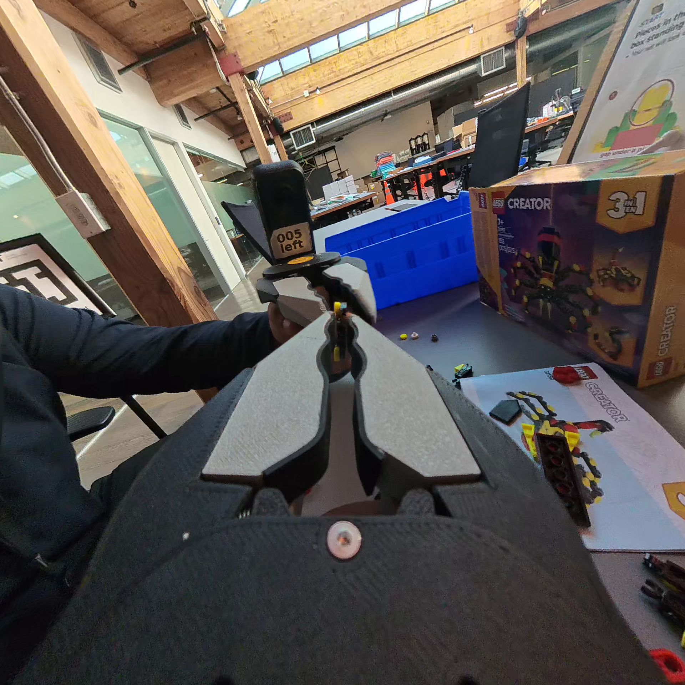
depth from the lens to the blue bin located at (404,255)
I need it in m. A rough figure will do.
Approximately 0.4 m.
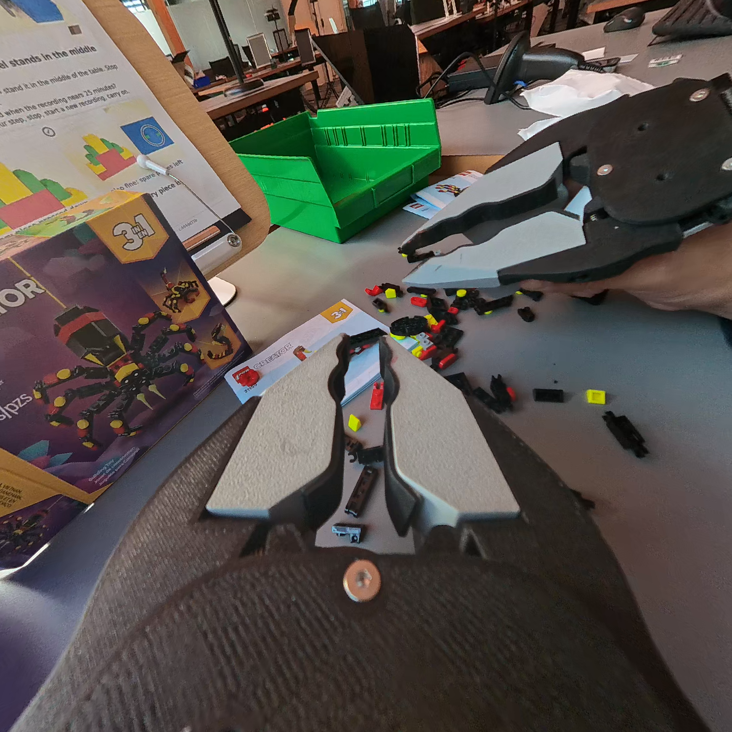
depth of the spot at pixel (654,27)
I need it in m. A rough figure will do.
Approximately 0.6 m.
